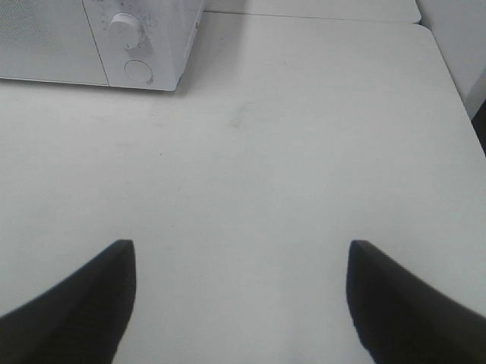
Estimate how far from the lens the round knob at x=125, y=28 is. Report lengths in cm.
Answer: About 43.3 centimetres.
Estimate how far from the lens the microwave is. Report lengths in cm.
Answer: About 44.9 centimetres.
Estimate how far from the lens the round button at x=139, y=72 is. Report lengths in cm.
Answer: About 50.0 centimetres.
